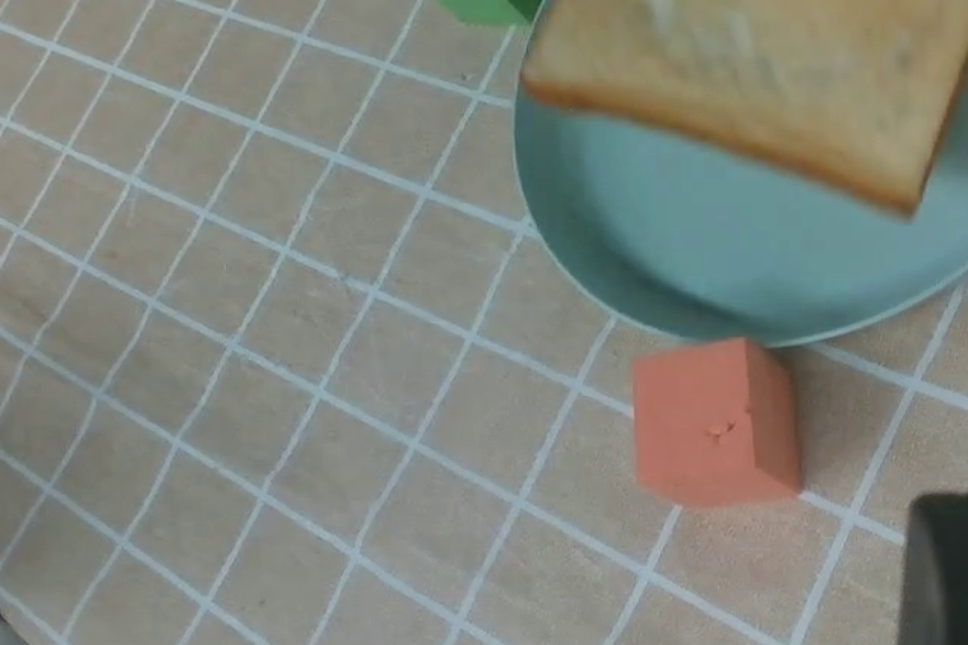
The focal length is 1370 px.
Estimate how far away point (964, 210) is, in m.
0.38
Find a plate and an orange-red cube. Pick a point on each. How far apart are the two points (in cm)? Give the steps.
Plate: pixel (706, 242), depth ≈ 42.1 cm
Orange-red cube: pixel (712, 389), depth ≈ 36.6 cm
Gap in the image plane ≈ 4.0 cm
Depth gap = 42.1 − 36.6 = 5.5 cm
Straight-line distance = √(gap in the image plane² + depth gap²) = √(4.0² + 5.5²) = 6.8 cm
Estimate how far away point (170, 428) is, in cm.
50.5
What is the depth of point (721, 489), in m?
0.37
